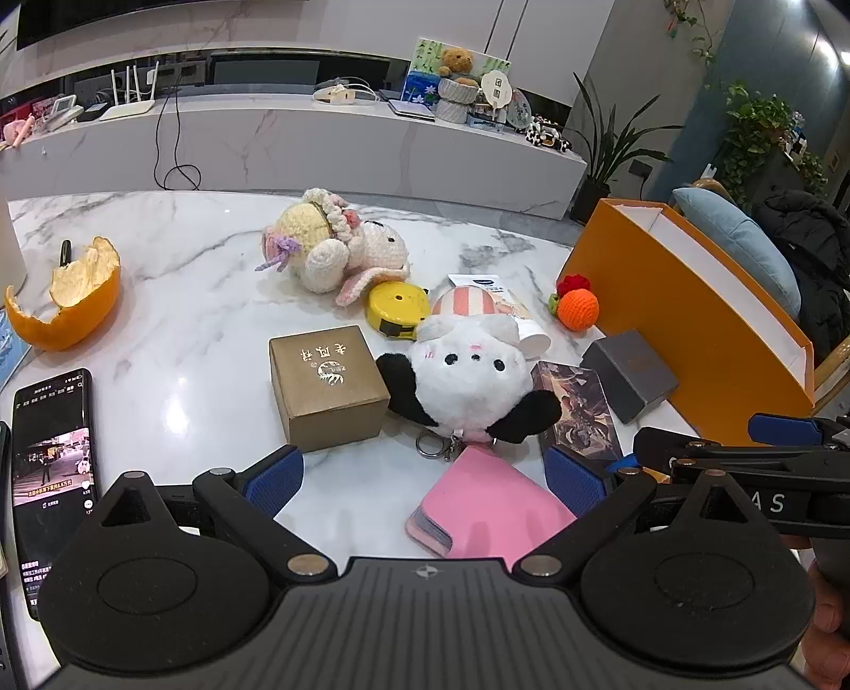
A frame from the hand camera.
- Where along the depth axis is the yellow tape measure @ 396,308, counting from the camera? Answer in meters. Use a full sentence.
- The yellow tape measure @ 396,308 has a depth from the camera of 0.302 m.
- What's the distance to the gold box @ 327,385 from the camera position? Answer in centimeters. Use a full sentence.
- Seen from the camera, the gold box @ 327,385 lies at a depth of 20.7 cm.
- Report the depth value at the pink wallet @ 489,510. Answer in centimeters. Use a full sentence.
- The estimated depth of the pink wallet @ 489,510 from the camera is 20.5 cm.
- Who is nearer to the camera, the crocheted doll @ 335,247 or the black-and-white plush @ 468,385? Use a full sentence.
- Comparing how far the crocheted doll @ 335,247 and the black-and-white plush @ 468,385 are from the camera, the nearer is the black-and-white plush.
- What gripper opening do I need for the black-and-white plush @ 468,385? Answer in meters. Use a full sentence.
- The black-and-white plush @ 468,385 measures 0.079 m across.
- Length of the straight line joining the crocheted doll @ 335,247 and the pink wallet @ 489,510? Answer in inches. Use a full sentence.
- The real-world distance between the crocheted doll @ 335,247 and the pink wallet @ 489,510 is approximately 7.9 in.
